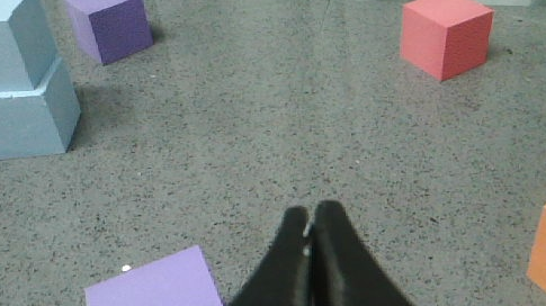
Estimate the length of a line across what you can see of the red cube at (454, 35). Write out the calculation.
Actual size ≈ 8.2 cm
Endpoints: (403, 28), (488, 41)
Size in the image = sqrt((488 - 403)^2 + (41 - 28)^2) = 86 px
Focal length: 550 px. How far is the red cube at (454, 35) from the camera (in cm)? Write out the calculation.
Depth = focal length * actual size / size in the image = 550 * 8.2 / 86 = 52.4 cm
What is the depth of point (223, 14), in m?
0.68
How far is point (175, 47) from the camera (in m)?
0.61
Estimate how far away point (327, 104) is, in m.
0.51
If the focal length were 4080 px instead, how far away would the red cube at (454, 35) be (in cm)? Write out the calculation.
Depth = focal length * actual size / size in the image = 4080 * 8.2 / 86 = 389.0 cm
